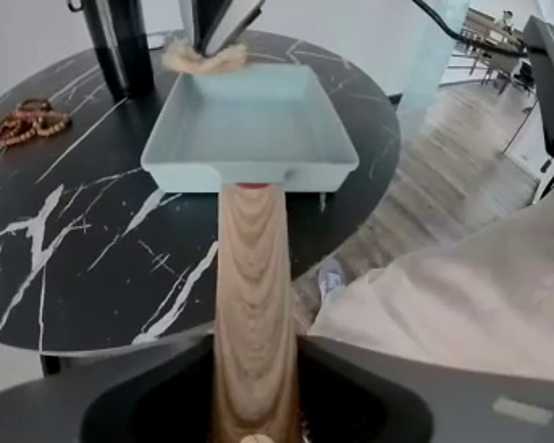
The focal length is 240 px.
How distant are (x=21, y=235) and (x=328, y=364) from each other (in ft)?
0.816

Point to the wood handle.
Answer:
(257, 286)

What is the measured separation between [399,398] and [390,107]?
1.178 ft

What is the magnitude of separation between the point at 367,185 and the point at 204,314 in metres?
0.171

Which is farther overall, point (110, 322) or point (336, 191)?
point (336, 191)

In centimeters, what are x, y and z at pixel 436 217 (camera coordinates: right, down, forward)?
(89.8, -2.1, 126.3)

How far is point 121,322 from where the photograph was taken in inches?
4.91

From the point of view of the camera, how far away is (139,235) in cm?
16.2

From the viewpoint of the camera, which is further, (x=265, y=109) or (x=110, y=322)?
(x=265, y=109)

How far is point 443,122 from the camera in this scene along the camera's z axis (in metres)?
1.920

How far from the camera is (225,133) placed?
9.36 inches

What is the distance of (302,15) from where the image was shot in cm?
90.9

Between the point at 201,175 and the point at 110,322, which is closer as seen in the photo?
the point at 110,322

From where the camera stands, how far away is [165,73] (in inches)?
13.50

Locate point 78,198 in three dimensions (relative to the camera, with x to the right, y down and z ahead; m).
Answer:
(-0.175, -0.021, 0.175)

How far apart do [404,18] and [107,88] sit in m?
1.750

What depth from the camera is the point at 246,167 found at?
0.149 m

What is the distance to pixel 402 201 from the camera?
1300mm
